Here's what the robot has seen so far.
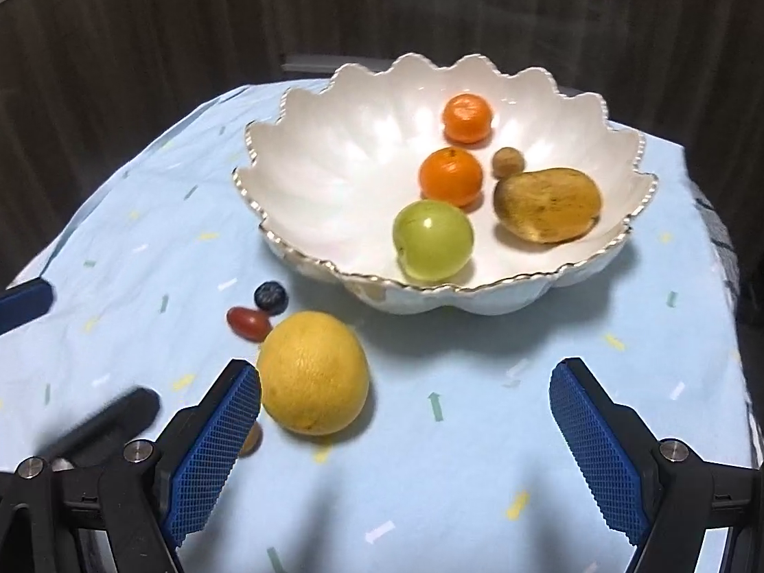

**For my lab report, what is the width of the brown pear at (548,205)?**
4.9 centimeters

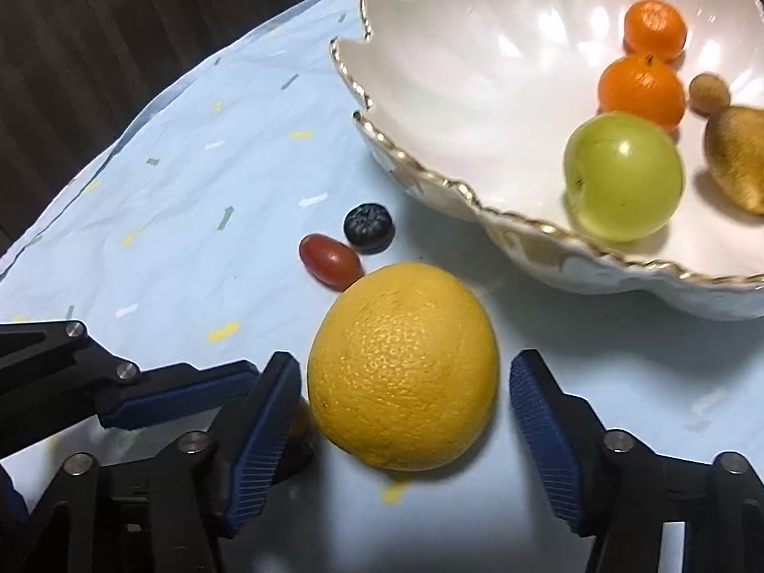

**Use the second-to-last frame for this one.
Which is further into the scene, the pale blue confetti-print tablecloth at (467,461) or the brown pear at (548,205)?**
the brown pear

